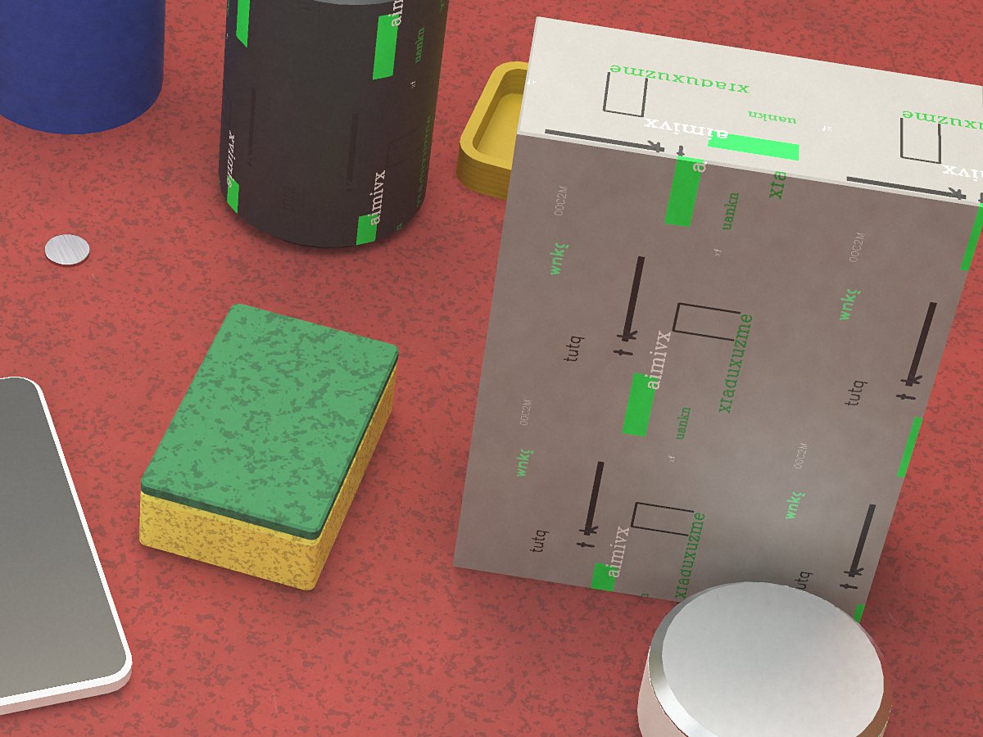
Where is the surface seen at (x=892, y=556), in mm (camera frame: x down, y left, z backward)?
(71, -151, -1023)

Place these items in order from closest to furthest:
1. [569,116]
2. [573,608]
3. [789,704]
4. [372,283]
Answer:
1. [569,116]
2. [789,704]
3. [573,608]
4. [372,283]

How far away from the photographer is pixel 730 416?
3.041 ft

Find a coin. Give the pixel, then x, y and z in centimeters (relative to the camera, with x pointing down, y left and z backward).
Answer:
(67,250), at (-4.7, 17.1, -109.3)

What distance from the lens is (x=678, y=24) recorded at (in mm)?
1253

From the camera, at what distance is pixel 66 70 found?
1125mm

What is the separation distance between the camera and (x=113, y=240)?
110.3cm

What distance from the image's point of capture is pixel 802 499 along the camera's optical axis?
0.95 metres

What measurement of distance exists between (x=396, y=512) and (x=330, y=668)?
81 millimetres

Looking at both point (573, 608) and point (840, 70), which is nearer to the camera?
point (840, 70)

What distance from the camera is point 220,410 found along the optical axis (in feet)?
3.25

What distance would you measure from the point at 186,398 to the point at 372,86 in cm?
14.9

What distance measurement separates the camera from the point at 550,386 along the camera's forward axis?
927 mm

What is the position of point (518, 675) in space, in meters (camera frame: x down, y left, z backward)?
(0.109, -0.010, -0.961)

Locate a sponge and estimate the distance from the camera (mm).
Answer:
(269,446), 982 mm

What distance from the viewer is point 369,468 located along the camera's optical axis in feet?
3.37

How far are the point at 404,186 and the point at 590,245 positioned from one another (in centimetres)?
23.3

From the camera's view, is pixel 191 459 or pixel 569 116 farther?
pixel 191 459

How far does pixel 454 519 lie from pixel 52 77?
0.888 feet
